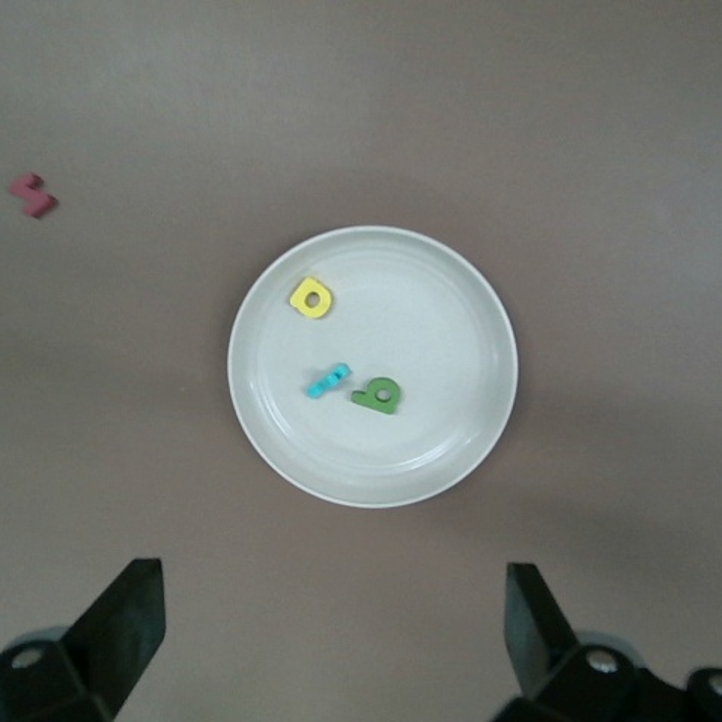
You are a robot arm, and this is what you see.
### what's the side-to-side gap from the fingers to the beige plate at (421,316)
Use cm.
4.4 right

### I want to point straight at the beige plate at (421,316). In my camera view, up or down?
up

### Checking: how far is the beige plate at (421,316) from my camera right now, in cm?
40.8

